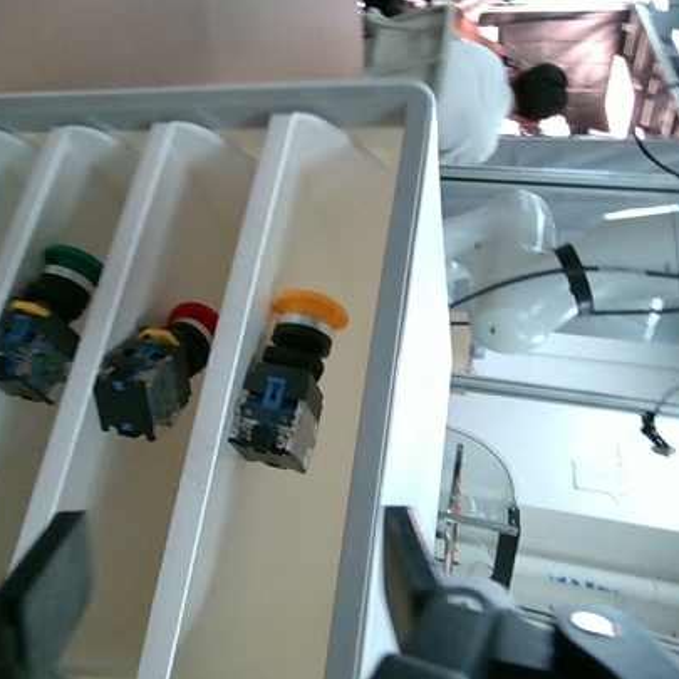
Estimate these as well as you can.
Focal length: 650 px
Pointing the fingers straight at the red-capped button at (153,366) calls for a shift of 46 millimeters to the left and 16 millimeters up.
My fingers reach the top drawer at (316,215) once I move 30 millimeters to the right, 85 millimeters up and 194 millimeters forward.
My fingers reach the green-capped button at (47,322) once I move 103 millimeters to the left, 32 millimeters up and 158 millimeters forward.
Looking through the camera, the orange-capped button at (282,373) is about 289 millimeters away.
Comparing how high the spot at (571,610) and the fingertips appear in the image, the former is lower.
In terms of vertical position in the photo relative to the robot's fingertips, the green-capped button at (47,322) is further up.
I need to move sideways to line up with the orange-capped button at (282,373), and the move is 12 millimeters to the right.
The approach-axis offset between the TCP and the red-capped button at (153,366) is 131 millimeters.
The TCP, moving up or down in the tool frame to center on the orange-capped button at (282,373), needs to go 14 millimeters up.
